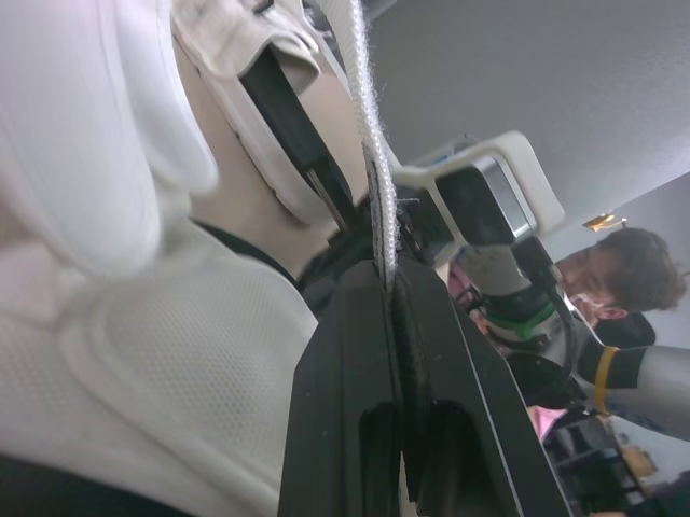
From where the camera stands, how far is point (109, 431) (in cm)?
7.9

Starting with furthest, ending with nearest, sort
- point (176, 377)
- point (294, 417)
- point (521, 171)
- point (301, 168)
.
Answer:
point (301, 168)
point (521, 171)
point (176, 377)
point (294, 417)

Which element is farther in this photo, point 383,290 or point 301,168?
point 301,168

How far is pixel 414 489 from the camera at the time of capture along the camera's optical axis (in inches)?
2.48

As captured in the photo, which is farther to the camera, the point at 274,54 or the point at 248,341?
the point at 274,54

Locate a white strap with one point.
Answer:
[361,129]

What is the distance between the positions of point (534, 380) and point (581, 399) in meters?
0.043

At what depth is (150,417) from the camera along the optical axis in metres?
0.081

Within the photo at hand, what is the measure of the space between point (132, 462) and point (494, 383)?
2.58 inches

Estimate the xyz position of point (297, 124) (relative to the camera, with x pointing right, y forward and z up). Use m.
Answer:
(-0.035, 0.293, 0.090)

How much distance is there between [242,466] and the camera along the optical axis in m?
0.085

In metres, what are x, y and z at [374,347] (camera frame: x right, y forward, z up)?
(0.004, 0.063, -0.014)

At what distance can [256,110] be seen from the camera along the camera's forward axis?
29.7 centimetres

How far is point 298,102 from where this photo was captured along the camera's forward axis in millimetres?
299

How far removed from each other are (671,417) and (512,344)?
11.8 cm

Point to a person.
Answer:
(619, 281)

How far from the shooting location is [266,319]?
0.415 ft

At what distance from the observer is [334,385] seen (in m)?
0.060
